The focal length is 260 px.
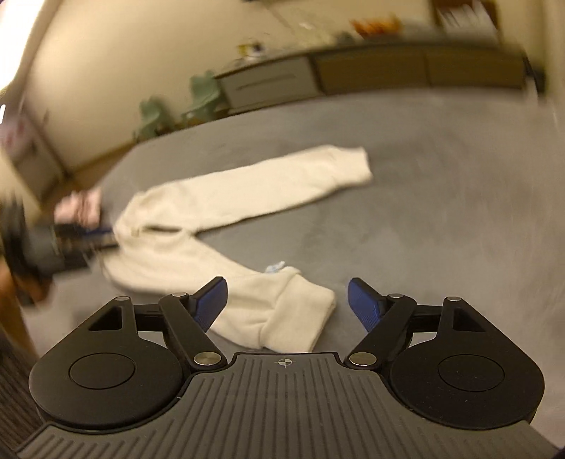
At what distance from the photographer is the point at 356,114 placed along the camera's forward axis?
445 millimetres

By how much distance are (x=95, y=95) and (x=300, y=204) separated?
3318mm

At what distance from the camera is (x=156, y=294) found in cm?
29.1

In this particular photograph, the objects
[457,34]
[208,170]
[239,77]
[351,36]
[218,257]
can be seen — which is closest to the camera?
[218,257]

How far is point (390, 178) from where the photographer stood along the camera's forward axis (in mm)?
303

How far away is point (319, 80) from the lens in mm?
1248

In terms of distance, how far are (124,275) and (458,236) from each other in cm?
40.5

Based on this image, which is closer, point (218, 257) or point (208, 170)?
point (218, 257)

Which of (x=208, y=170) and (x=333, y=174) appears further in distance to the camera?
(x=208, y=170)

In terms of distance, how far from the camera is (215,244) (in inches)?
12.71

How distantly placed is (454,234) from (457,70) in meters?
1.19

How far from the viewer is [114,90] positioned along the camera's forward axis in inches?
81.69

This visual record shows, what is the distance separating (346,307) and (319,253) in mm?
66

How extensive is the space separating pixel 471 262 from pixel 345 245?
0.415ft

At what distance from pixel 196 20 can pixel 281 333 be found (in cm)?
209.0

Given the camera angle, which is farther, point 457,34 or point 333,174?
point 457,34

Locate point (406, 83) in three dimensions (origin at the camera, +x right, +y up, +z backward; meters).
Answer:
(0.580, 0.706, -1.062)

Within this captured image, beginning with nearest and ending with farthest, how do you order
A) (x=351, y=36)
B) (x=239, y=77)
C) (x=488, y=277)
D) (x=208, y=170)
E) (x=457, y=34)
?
(x=488, y=277)
(x=208, y=170)
(x=457, y=34)
(x=351, y=36)
(x=239, y=77)

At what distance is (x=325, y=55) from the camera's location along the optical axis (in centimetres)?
112.6

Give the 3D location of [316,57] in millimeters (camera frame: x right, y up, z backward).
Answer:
(141, 876, -1149)

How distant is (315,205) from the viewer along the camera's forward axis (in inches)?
12.29

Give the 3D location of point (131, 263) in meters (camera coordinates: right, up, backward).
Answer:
(-0.221, -0.051, -0.320)

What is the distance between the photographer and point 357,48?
3.381 ft
